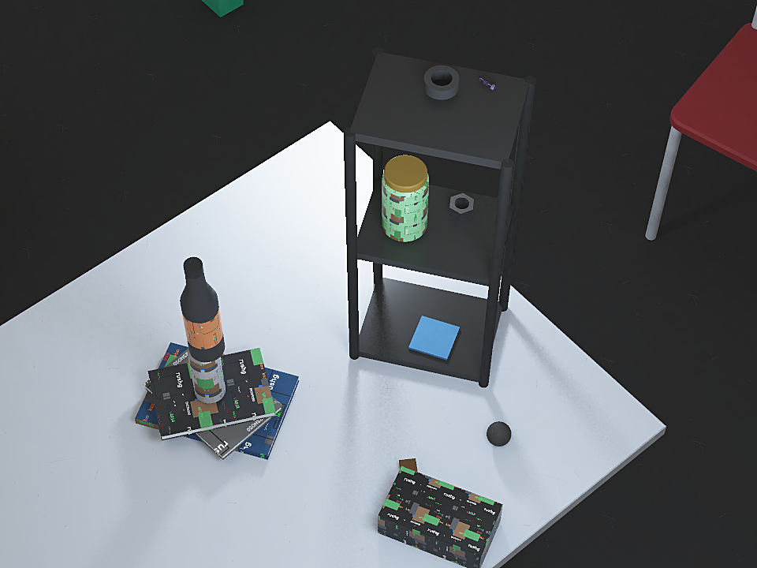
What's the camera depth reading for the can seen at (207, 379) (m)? roughly 2.49 meters
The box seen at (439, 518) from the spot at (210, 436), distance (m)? roughly 0.43 meters
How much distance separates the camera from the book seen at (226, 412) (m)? roughly 2.55 meters
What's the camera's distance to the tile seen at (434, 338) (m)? roughly 2.66 meters
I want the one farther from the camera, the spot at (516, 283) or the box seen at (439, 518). the spot at (516, 283)
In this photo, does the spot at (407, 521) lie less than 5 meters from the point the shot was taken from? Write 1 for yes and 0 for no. 1
